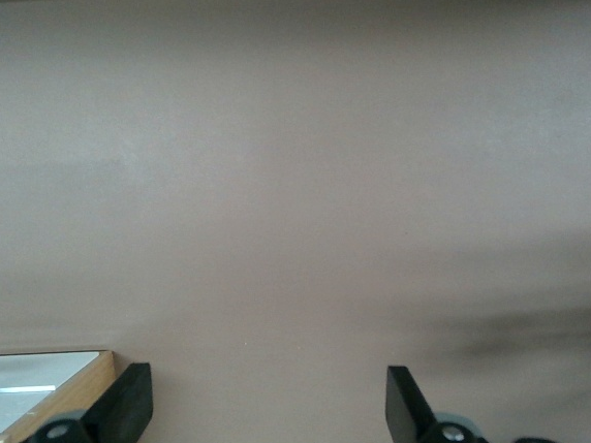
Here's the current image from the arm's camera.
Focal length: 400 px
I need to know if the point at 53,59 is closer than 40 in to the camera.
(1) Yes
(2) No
1
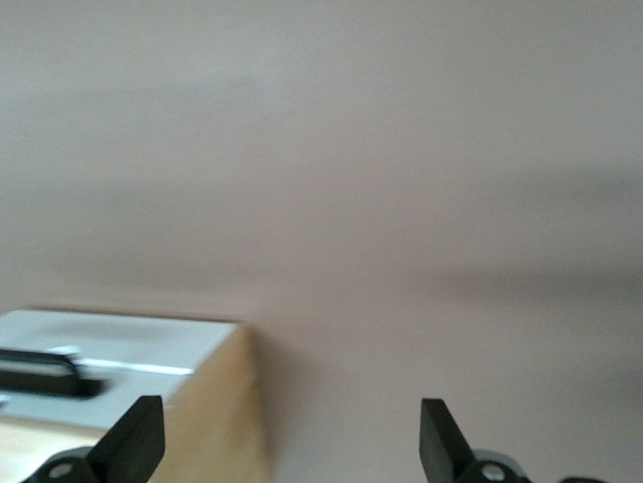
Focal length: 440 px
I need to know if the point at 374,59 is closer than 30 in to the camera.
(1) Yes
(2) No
1
